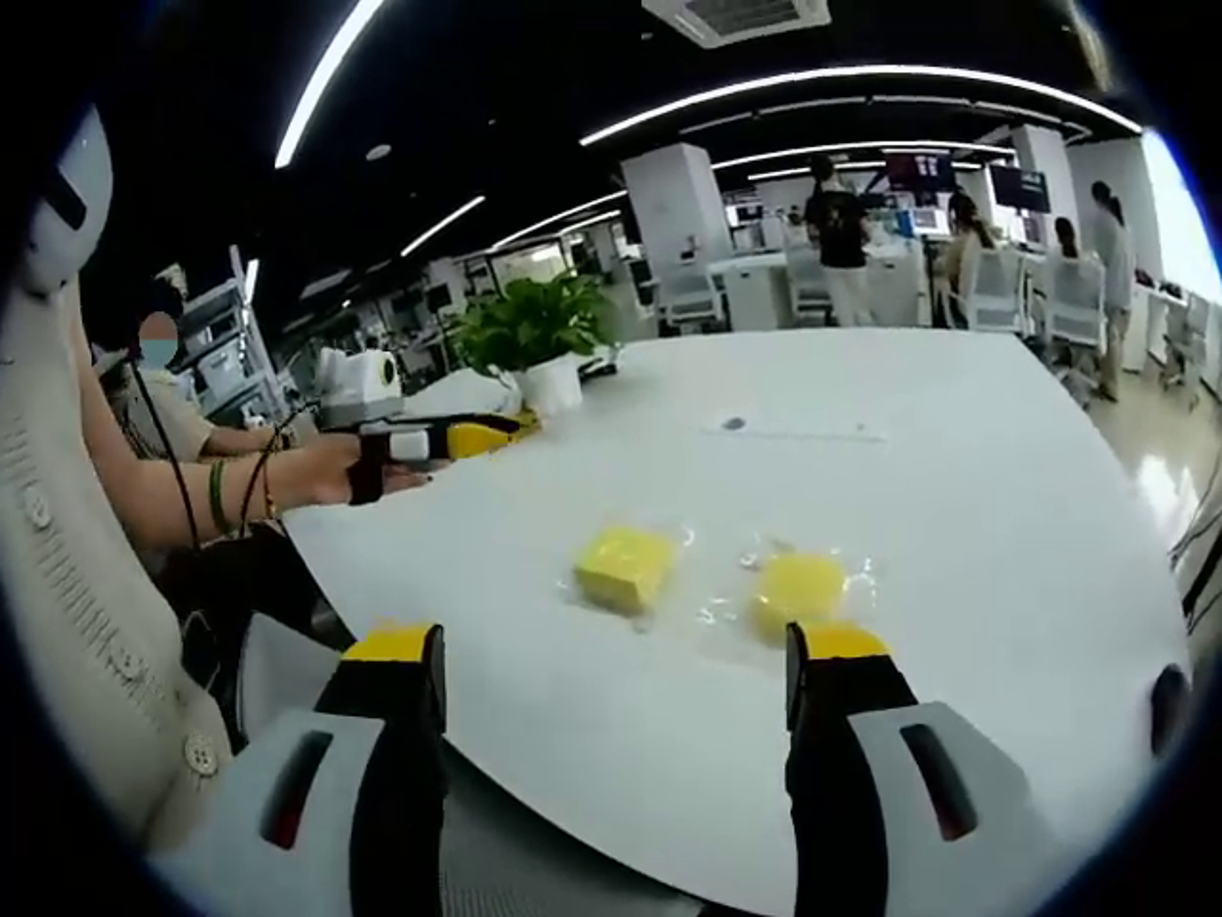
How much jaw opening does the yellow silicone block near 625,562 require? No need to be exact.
Approx. 9 cm

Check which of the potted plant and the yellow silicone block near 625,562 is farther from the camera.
The potted plant

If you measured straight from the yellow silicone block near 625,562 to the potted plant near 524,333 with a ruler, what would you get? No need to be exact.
Approx. 54 cm

